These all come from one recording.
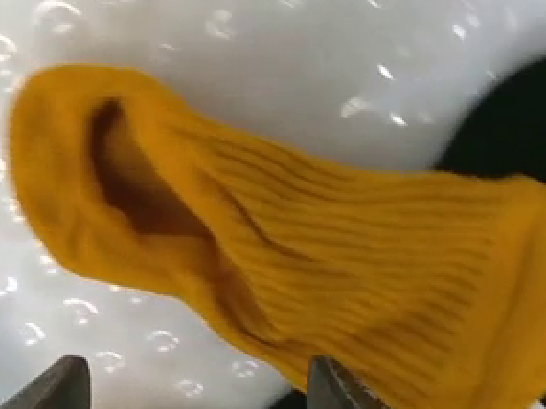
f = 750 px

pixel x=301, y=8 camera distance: 178 mm
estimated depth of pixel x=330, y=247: 175 mm
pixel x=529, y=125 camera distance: 177 mm
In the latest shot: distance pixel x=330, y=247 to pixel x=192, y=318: 54 mm
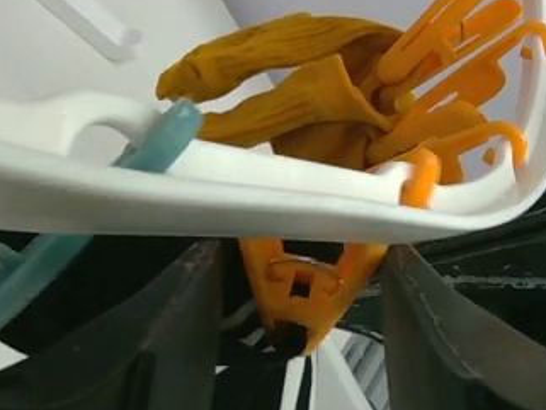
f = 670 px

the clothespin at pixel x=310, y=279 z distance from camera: 157 mm
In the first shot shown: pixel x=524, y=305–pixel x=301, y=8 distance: 87 mm
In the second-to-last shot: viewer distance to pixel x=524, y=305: 181 mm
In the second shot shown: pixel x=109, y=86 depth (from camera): 585 mm
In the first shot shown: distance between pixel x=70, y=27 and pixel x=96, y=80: 26 mm
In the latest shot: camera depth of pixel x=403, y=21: 755 mm
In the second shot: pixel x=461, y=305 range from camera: 102 mm
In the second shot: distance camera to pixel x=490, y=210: 142 mm
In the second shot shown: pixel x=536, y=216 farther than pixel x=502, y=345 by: 115 mm
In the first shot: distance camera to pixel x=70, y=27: 178 mm
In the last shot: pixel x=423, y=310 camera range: 101 mm
